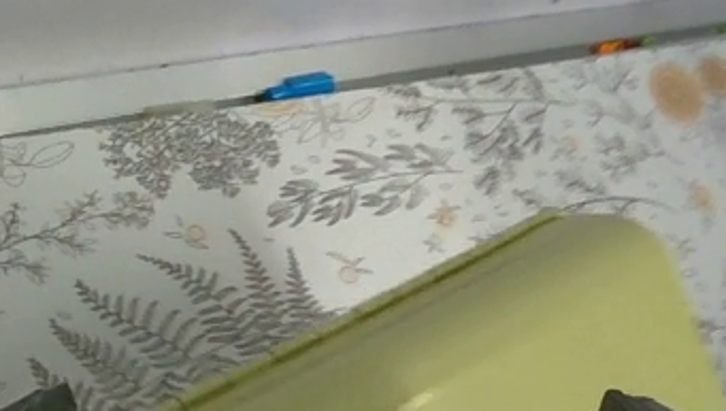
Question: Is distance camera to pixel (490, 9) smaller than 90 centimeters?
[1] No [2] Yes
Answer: [2] Yes

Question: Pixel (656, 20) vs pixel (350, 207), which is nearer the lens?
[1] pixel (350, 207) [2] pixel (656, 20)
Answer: [1] pixel (350, 207)

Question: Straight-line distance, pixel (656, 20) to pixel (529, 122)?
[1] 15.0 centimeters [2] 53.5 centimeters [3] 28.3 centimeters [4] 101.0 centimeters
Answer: [1] 15.0 centimeters

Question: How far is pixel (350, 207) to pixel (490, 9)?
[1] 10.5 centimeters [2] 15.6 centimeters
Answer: [2] 15.6 centimeters

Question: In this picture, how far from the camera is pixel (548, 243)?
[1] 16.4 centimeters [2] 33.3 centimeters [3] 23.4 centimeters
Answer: [3] 23.4 centimeters

